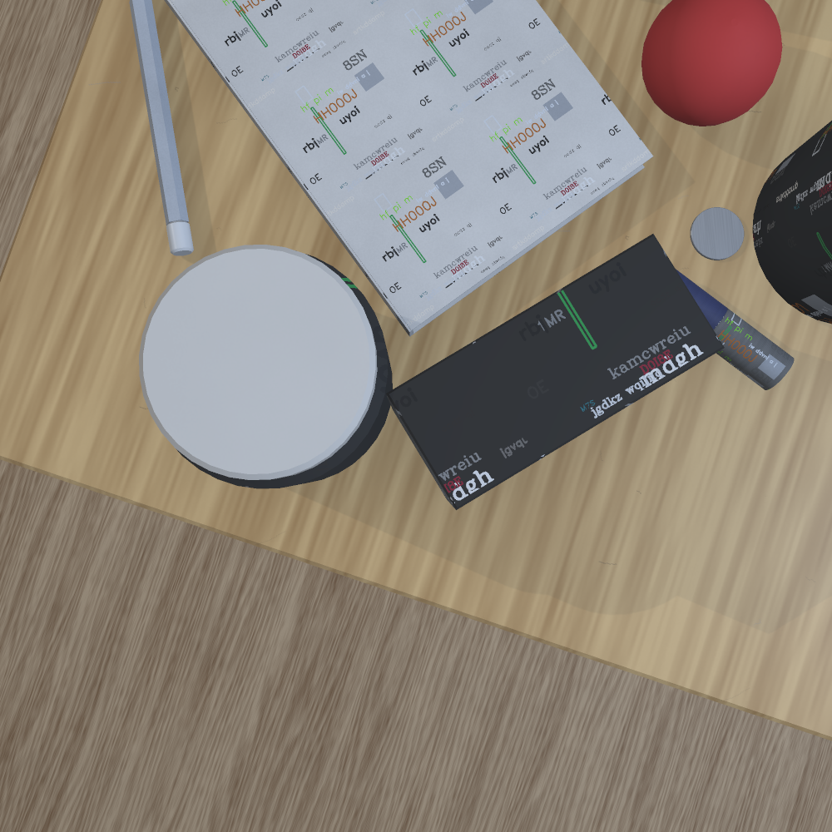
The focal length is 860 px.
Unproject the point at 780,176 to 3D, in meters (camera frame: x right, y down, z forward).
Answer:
(0.155, -0.102, 0.366)

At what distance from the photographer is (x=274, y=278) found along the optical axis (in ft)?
0.960

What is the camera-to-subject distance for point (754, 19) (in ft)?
1.119

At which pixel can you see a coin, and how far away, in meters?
(716, 234), 0.391 meters

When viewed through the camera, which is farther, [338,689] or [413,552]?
[338,689]

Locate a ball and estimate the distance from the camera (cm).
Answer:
(710, 58), 34.3 cm

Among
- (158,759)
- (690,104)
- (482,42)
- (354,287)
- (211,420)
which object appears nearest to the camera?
(211,420)

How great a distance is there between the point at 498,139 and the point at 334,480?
16.8 cm

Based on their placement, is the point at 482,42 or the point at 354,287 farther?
the point at 482,42

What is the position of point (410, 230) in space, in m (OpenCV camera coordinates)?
(-0.002, -0.081, 0.377)

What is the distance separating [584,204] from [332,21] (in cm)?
13.8

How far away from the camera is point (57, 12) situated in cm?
105.3

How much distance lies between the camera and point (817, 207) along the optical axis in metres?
0.326

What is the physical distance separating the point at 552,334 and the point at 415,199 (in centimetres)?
11.5

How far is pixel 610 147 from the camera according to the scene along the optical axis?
14.93 inches

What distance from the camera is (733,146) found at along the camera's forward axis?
0.395 m

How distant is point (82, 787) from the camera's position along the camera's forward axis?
3.290ft

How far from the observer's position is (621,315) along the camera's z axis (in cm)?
29.8

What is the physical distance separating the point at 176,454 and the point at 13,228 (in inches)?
31.15
